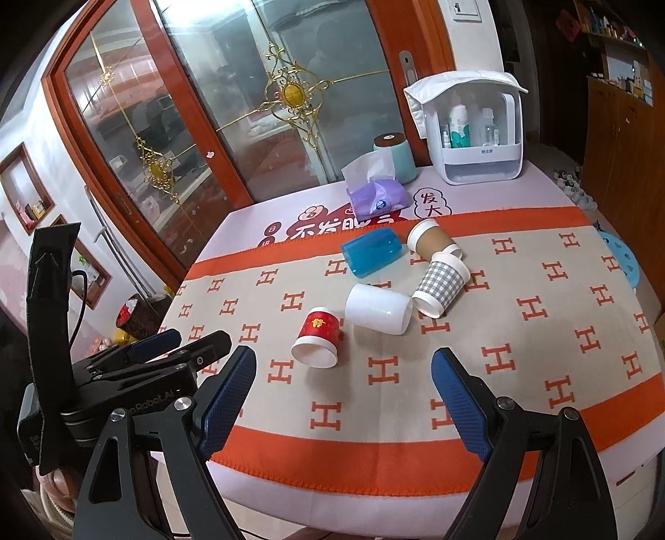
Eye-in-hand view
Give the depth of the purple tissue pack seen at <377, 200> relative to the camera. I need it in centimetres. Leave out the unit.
59.2
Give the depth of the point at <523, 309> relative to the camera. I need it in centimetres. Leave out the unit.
35.0
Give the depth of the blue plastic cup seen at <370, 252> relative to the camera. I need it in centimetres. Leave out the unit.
47.6
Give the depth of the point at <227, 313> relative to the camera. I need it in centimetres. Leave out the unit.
55.3
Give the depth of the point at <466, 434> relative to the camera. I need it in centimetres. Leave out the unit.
7.6
